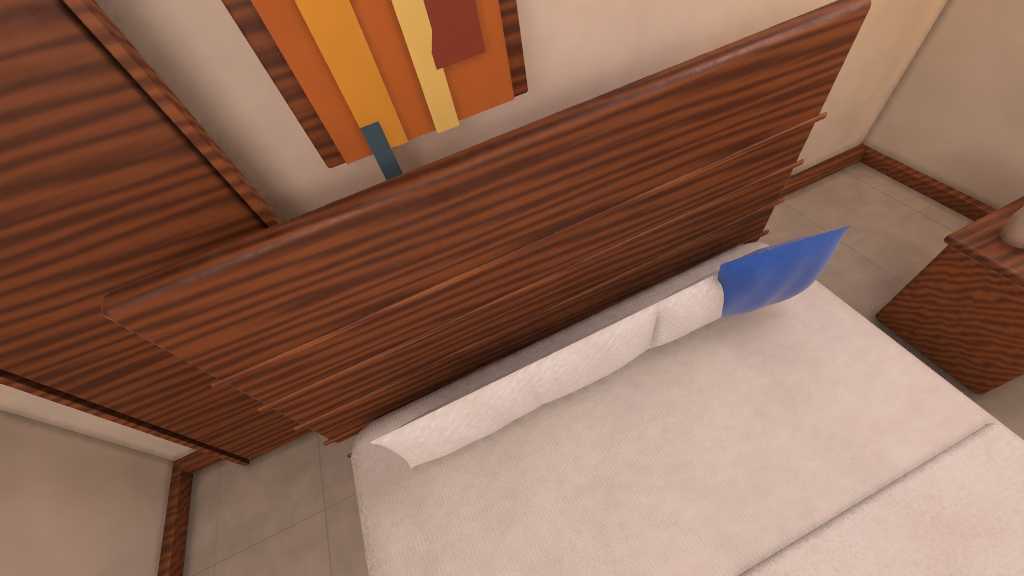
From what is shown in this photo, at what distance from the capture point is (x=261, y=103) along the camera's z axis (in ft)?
3.828

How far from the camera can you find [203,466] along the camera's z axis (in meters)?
2.154

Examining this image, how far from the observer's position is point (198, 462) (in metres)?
2.114

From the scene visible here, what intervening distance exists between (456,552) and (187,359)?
103.6cm

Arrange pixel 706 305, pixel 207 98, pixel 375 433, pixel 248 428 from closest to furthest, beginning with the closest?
1. pixel 207 98
2. pixel 706 305
3. pixel 375 433
4. pixel 248 428

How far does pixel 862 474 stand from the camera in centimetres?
123.9

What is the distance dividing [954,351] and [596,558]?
6.282 feet

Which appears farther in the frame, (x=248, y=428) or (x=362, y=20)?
(x=248, y=428)

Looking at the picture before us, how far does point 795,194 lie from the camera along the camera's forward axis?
2.674 m

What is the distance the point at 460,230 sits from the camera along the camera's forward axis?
1.226 m

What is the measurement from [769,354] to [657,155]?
2.934 ft

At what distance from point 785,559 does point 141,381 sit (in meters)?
2.290

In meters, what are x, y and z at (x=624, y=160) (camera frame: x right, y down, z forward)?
(0.377, -0.427, 1.301)

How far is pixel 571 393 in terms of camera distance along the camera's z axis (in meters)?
1.555

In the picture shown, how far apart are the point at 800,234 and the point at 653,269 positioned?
1.310m

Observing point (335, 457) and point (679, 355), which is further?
point (335, 457)

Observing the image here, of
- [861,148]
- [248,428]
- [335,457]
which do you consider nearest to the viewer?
[248,428]

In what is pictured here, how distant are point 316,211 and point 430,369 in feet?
2.904

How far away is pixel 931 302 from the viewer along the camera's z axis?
1769 millimetres

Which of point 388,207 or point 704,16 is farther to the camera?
point 704,16

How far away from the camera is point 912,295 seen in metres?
1.831

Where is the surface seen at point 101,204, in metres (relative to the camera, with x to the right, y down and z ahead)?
(-1.102, -0.224, 1.041)

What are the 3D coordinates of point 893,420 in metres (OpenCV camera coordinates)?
(1.292, 0.449, 1.314)
